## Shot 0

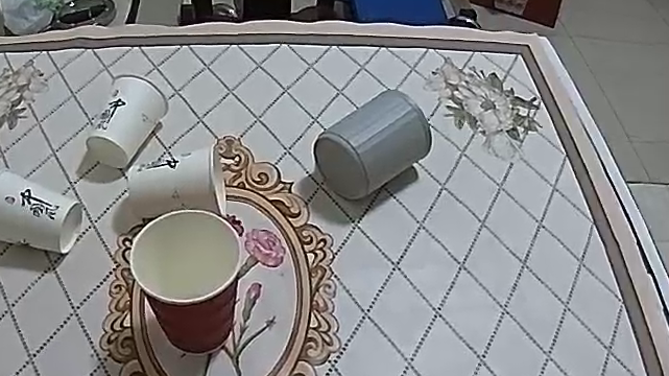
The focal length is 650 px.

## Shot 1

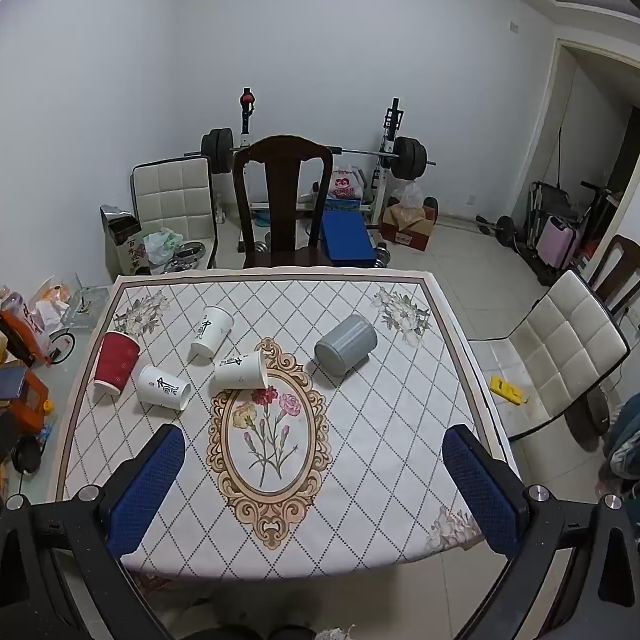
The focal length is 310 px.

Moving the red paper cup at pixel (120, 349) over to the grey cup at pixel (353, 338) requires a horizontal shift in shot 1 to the right.
